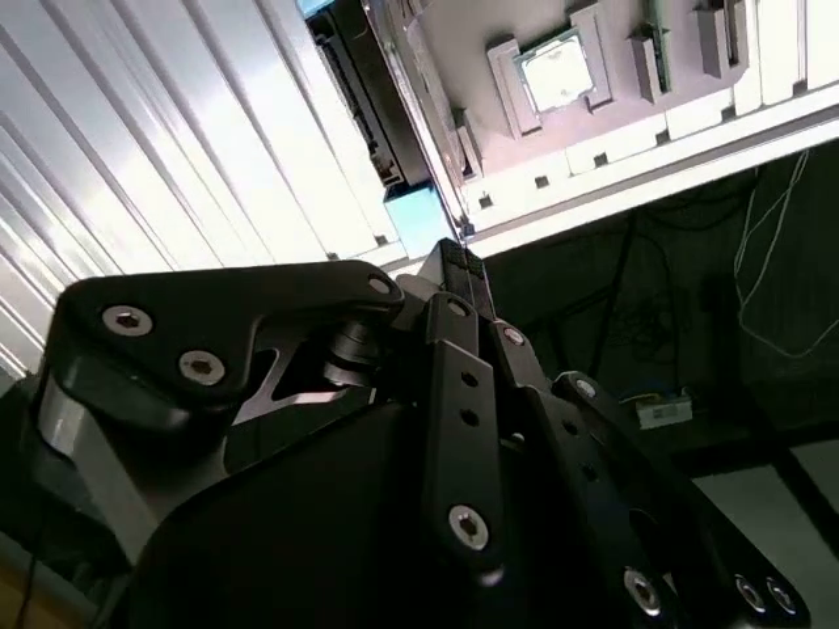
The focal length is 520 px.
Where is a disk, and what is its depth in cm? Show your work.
Pixel: (417, 216)
Opposite edges: (397, 231), (445, 212)
Apparent size = sqrt((445 - 397)^2 + (231 - 212)^2) = 52 px
True size: about 2.0 cm
Depth = focal length * true size / apparent size = 520 * 2.0 / 52 = 20.0 cm
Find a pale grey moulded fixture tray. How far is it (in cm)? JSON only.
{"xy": [459, 32], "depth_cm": 29.5}
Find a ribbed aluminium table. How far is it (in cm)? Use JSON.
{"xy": [198, 131], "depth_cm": 34.2}
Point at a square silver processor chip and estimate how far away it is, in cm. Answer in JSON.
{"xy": [557, 72], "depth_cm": 29.4}
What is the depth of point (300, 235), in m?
0.381
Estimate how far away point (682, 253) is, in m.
1.278
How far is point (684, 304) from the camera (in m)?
1.355
